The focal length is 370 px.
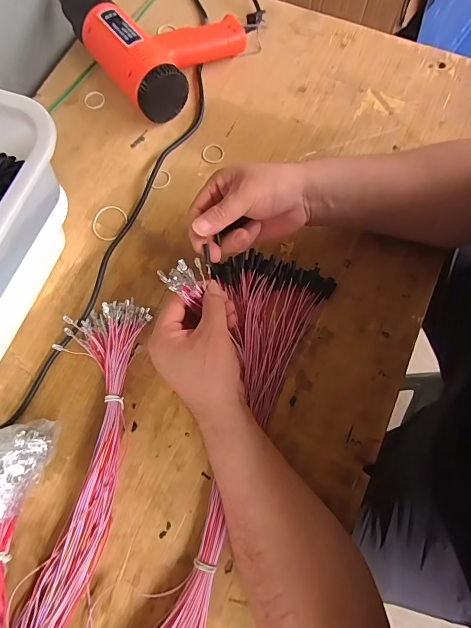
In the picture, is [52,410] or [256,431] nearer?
[256,431]

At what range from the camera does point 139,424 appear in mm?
397

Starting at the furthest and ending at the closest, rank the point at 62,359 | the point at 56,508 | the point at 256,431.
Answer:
the point at 62,359, the point at 56,508, the point at 256,431

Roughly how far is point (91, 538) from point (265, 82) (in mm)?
604

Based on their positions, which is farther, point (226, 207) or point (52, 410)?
point (52, 410)

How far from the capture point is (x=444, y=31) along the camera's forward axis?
138.5cm

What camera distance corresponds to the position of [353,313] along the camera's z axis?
42.8 cm

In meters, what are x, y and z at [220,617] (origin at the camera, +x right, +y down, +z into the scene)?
(-0.014, 0.289, 0.348)

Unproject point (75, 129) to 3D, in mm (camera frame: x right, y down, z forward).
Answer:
(-223, -257, 510)

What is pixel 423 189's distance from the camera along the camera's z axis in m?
0.377

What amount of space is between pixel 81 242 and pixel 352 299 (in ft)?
1.119

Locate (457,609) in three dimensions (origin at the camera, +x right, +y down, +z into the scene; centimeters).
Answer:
(25.1, 33.5, 41.3)

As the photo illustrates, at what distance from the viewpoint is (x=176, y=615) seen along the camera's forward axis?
1.097 ft

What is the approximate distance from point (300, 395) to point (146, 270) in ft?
0.768

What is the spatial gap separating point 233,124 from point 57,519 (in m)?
0.520

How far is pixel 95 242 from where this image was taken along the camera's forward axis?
45.8 centimetres

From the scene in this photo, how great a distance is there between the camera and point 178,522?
0.370 meters

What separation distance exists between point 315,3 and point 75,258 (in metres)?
1.197

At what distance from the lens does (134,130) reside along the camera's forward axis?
19.88 inches

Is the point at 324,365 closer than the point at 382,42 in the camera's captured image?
Yes

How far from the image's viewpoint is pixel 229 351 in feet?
1.101

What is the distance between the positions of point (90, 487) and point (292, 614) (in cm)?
21.2

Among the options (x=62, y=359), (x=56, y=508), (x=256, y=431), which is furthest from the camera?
(x=62, y=359)
